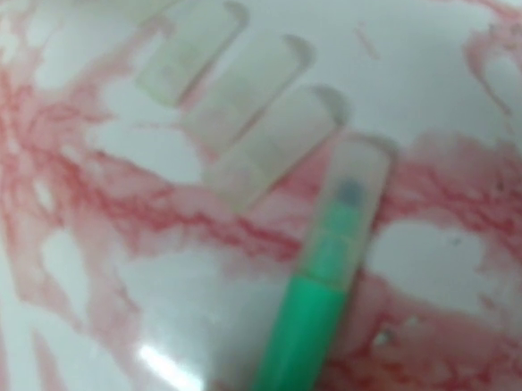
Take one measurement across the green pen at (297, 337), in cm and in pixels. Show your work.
Real size ~ 1.5 cm
Edges: (272, 329), (330, 349)
Apparent size = sqrt((330 - 272)**2 + (349 - 329)**2) = 61 px
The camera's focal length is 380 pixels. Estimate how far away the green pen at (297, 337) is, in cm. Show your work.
Depth = focal length * real size / apparent size = 380 * 1.5 / 61 = 9.3 cm
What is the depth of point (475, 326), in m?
0.093
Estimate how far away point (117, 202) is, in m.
0.107
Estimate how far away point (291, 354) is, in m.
0.086
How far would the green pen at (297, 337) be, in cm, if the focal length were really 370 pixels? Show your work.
Depth = focal length * real size / apparent size = 370 * 1.5 / 61 = 9.1 cm
